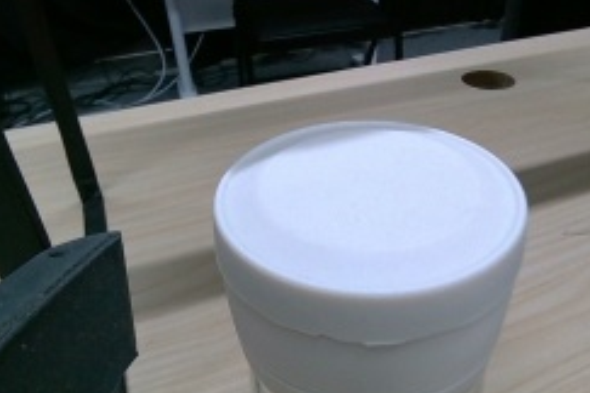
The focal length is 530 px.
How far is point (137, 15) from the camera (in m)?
1.957
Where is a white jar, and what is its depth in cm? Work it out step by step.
Location: (370, 207)
Opposite edges: (234, 319), (503, 319)
Size in the image = 503 - 234 = 269 px
Physical size ≈ 4.8 cm
Distance from the camera = focal length · physical size / size in the image = 530 · 4.8 / 269 = 9.5 cm
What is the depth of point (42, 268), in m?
0.076
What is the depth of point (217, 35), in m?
2.128
